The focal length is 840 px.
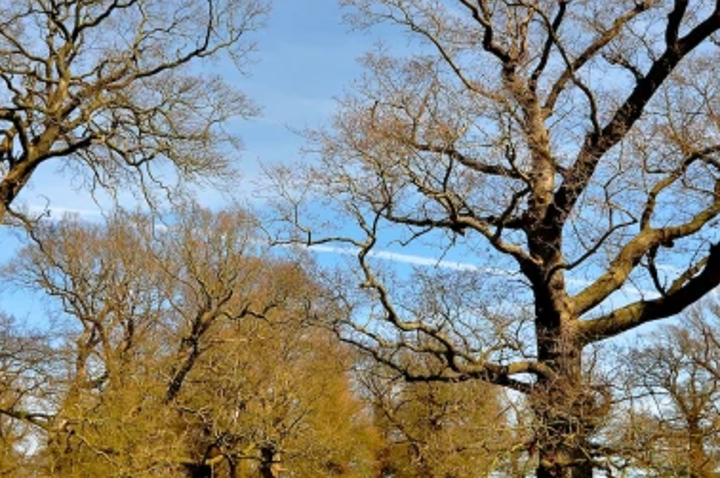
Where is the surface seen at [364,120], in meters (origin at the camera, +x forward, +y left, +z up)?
(15.84, -0.07, 2.24)

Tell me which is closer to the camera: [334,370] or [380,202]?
[380,202]

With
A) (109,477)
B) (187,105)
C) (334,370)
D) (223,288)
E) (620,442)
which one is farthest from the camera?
(334,370)

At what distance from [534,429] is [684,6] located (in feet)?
27.2

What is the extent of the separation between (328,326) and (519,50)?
22.9 ft

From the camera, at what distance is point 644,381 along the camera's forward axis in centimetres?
1577

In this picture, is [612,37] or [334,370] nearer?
[612,37]

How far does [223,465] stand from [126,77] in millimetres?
27572

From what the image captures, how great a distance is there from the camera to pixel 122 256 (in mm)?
38238

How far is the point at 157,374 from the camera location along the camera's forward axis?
3414cm

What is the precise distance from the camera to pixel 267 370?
39200 millimetres

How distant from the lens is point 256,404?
118 feet

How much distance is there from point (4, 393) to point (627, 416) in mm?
17807

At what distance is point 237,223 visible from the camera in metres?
39.9

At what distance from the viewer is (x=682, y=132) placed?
15.5m

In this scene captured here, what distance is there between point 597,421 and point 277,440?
76.1ft

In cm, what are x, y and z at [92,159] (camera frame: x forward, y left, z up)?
(2337, 760, 227)

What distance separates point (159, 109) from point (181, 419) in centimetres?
1464

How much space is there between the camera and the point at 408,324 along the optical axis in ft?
50.9

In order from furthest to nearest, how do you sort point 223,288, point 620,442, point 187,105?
point 223,288 → point 187,105 → point 620,442

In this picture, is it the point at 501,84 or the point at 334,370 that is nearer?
the point at 501,84

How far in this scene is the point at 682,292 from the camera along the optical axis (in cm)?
1608

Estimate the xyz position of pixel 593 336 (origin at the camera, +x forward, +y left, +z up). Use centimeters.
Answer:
(1634, -444, -184)
